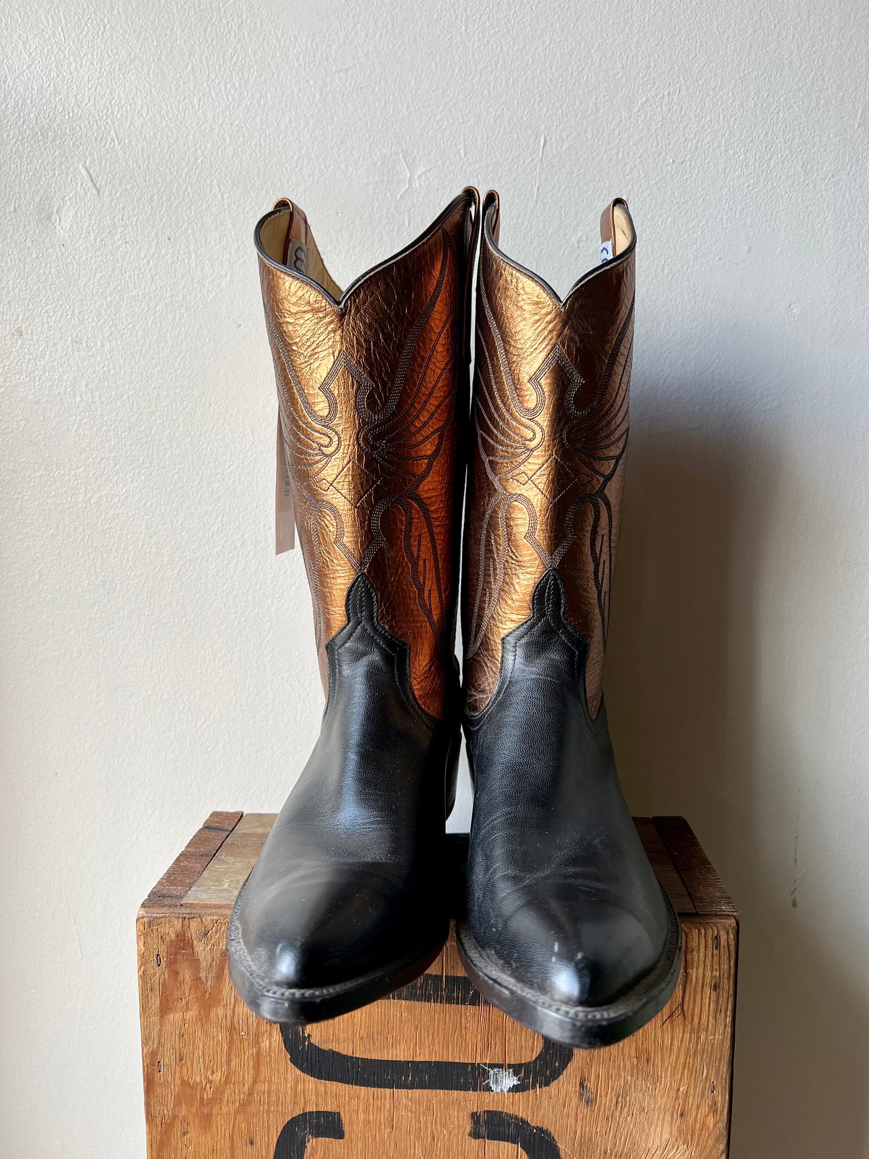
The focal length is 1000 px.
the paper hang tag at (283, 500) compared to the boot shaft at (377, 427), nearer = the boot shaft
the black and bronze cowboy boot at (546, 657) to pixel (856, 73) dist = 43.5 centimeters
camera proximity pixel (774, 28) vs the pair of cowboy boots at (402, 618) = the pair of cowboy boots at (402, 618)
